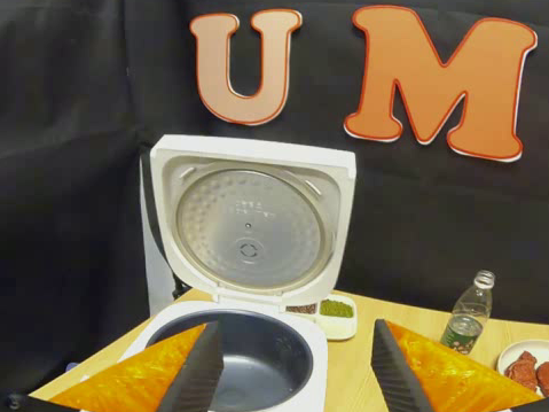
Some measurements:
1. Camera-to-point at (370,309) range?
76.6cm
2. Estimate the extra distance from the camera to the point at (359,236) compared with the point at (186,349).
69.8cm
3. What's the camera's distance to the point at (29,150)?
75.2cm
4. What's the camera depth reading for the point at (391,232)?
77.4cm
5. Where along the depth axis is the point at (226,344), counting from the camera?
52.9cm
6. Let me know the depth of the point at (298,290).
49.8cm
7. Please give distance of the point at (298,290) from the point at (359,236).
36.2cm
